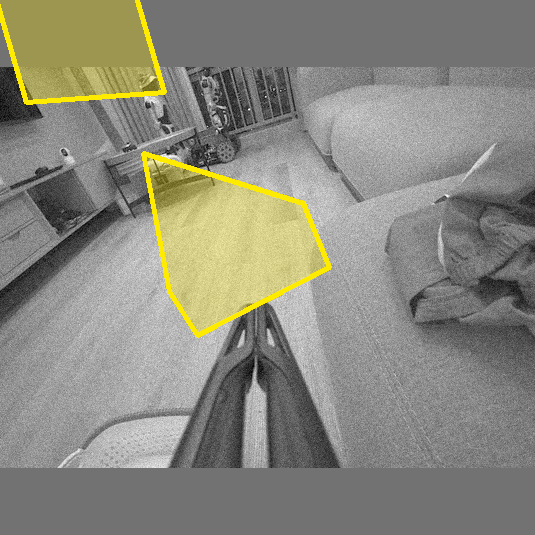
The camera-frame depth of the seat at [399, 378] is 0.8 ft.
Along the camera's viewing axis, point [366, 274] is 1.1 ft out.
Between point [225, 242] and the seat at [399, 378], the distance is 3.8 ft.
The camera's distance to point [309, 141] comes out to 8.8 ft.
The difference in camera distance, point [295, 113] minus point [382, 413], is 10.4 ft.
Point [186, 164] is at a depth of 10.6 ft.
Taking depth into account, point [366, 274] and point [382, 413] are 0.5 ft apart.
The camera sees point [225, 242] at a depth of 4.4 ft.
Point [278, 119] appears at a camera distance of 11.4 ft.
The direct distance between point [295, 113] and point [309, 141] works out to 3.3 ft.
